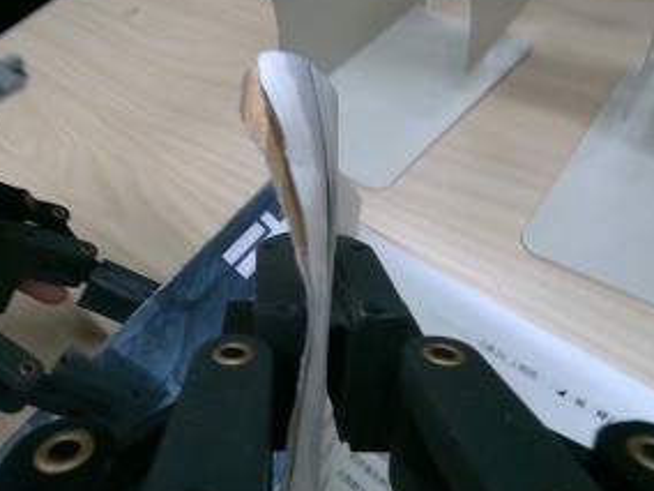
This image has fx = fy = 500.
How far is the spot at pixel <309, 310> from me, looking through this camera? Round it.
approximately 3 in

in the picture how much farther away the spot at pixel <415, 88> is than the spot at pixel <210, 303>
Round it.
approximately 3 in

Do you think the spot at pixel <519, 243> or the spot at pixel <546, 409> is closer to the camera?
the spot at pixel <546, 409>

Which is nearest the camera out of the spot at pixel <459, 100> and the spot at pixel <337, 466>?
the spot at pixel <337, 466>

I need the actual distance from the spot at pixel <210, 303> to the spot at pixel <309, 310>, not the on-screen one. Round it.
approximately 5 in

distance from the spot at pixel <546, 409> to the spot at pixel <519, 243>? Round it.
approximately 3 in

